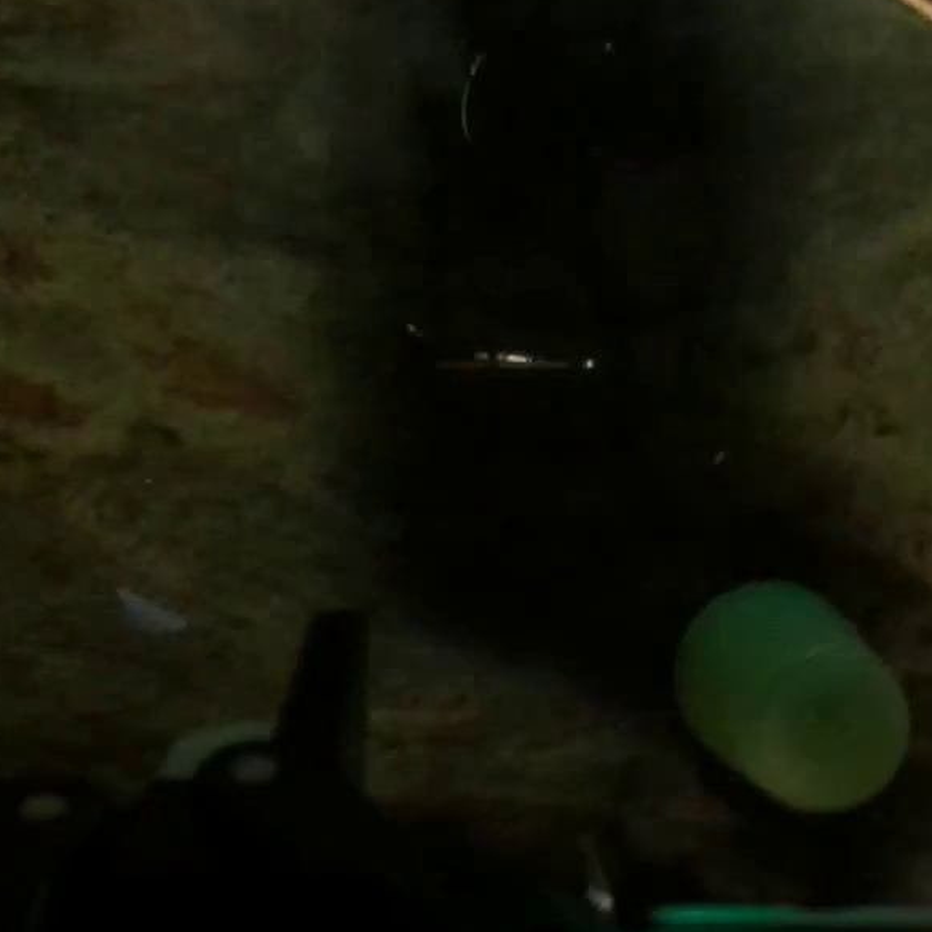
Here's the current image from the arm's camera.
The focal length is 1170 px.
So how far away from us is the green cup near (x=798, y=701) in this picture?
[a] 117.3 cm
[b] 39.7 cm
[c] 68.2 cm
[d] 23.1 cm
b
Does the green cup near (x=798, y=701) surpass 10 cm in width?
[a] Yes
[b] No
b
